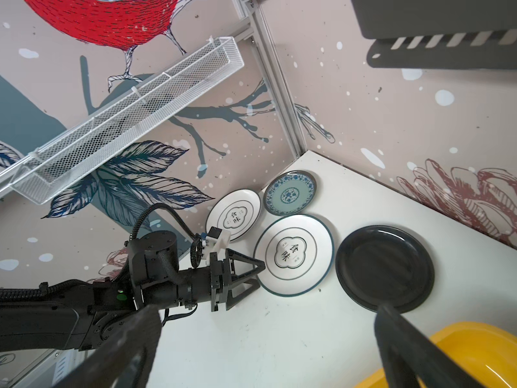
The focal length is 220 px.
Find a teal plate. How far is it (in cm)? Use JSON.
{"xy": [289, 193], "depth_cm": 60.1}
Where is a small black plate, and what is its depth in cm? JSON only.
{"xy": [384, 264], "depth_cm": 38.7}
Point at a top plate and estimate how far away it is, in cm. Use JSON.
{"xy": [233, 214], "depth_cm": 63.7}
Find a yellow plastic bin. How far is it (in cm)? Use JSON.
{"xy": [492, 354], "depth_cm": 24.8}
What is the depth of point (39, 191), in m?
0.382
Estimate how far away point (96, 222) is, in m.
0.536
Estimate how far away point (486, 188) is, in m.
0.335
